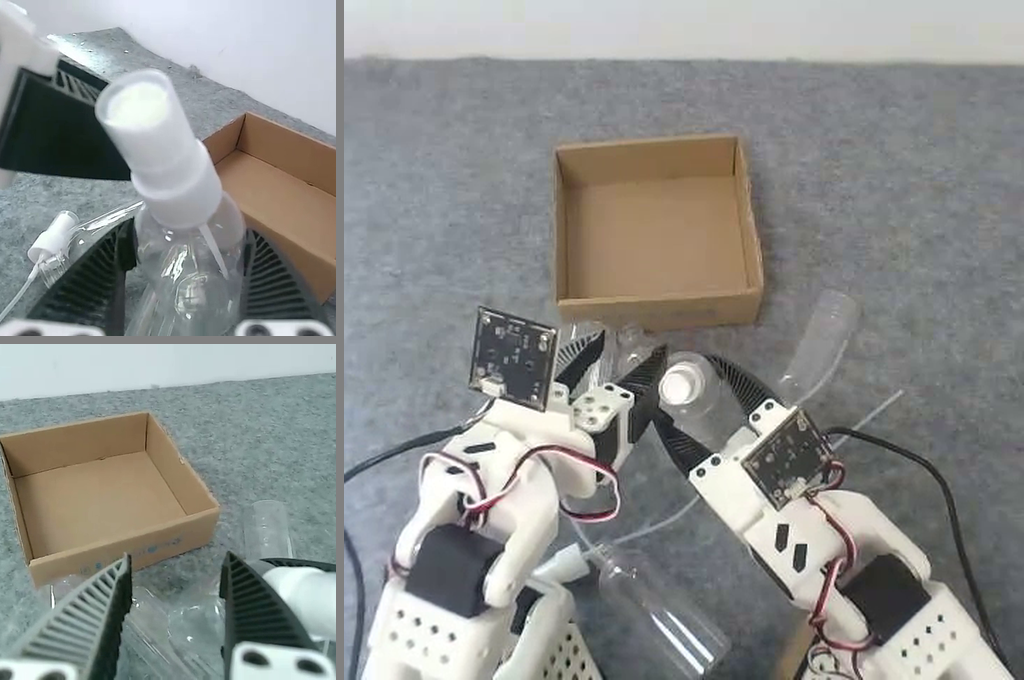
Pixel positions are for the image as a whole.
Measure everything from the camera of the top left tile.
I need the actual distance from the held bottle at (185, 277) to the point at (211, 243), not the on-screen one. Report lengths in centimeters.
1.7 cm
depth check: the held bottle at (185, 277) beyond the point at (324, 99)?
No
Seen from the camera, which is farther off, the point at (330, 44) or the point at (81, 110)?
The point at (330, 44)
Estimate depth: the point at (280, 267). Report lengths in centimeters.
9.5 cm
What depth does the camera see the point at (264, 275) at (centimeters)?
9.2 cm
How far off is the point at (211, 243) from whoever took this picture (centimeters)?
10.8 cm
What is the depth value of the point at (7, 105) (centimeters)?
9.2 cm
